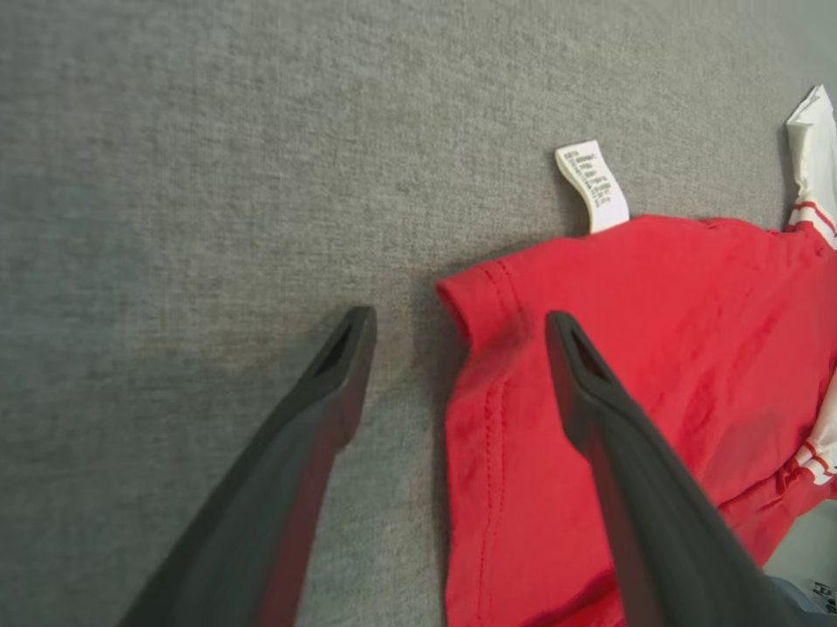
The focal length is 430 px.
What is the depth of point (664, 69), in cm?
17.2
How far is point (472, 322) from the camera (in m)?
0.113
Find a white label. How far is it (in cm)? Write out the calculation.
Pixel: (588, 175)
Endpoints: (573, 144), (613, 226)
Size in the image = √((613 − 573)² + (226 − 144)²) = 91 px
Real size ≈ 3.1 cm
Depth = focal length × real size ÷ size in the image = 430 × 3.1 ÷ 91 = 14.6 cm
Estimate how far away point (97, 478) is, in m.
0.079
